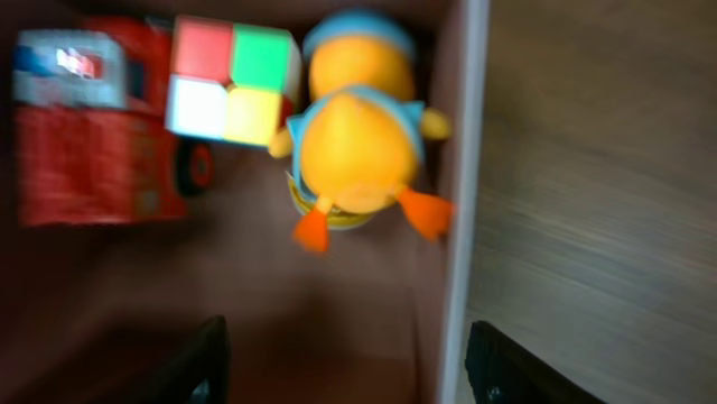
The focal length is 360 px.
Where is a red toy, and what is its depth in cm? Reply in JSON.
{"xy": [110, 170], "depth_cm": 15.1}
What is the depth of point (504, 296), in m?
0.216
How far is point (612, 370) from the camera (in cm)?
21.9
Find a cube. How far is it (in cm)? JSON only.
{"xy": [235, 85], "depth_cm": 16.0}
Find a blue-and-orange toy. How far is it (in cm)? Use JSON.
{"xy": [354, 141], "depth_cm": 12.7}
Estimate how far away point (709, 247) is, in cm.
21.0
